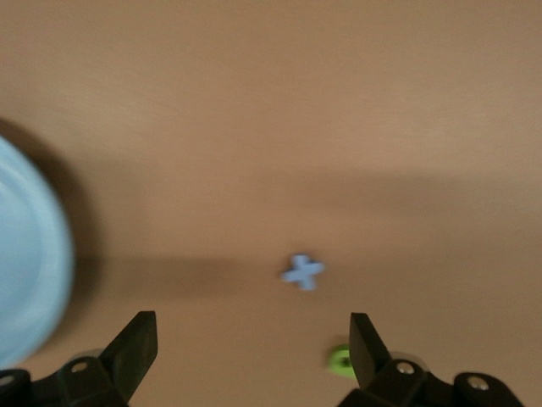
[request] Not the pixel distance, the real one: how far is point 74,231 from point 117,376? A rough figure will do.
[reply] About 7 in.
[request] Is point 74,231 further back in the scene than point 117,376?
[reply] Yes.
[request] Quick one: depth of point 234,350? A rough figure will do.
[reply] About 11 in.
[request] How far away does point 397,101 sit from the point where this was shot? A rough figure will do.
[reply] About 10 in.
